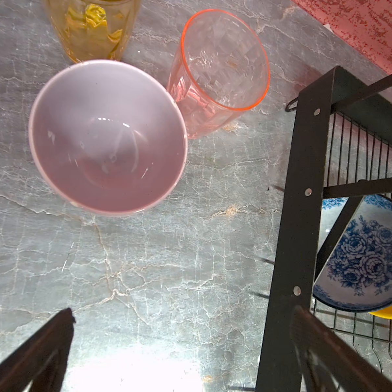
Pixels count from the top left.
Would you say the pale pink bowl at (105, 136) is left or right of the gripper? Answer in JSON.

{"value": "left"}

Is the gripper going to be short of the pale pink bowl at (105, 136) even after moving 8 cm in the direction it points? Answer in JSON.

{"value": true}

